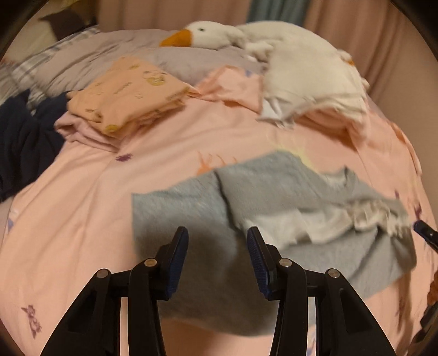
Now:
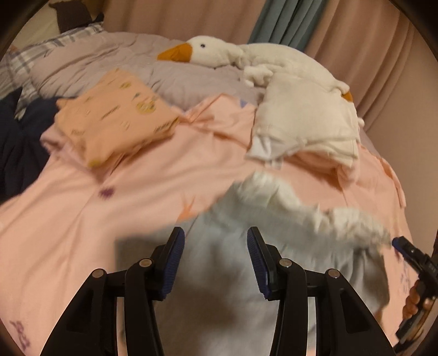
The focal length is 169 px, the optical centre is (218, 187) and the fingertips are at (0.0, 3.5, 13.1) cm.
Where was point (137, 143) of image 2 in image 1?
[152, 110]
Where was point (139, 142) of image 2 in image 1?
[154, 109]
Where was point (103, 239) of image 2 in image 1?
[121, 199]
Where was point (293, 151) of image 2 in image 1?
[302, 110]
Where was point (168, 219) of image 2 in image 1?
[186, 175]
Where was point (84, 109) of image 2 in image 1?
[96, 91]
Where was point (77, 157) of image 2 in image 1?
[93, 133]
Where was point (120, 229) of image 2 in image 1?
[139, 187]
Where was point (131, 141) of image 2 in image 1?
[146, 108]
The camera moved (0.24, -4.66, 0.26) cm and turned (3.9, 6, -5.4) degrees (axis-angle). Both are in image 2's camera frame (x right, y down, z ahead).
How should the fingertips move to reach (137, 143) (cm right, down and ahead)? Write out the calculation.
Same point in image 1: (152, 110)
Lens distortion: too large to triangulate
Estimated depth: about 21.1 cm
Right of the camera: about -11.2 cm
Down from the camera: about -6.2 cm
From the fingertips = (right, down, depth) - fingertips = (-11.2, -6.2, 21.1) - (0.0, 3.5, 13.1) = (-11.2, -9.7, 8.0) cm
Would closing now pinch that exact spot? no
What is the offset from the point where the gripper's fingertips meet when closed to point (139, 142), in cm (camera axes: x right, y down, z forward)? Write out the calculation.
Same point in image 1: (154, 109)
Lens distortion: too large to triangulate
Estimated depth: about 21.3 cm
Right of the camera: about -11.0 cm
Down from the camera: about -6.4 cm
From the fingertips = (right, down, depth) - fingertips = (-11.0, -6.4, 21.3) - (0.0, 3.5, 13.1) = (-11.0, -9.9, 8.2) cm
Would closing now pinch that exact spot? no
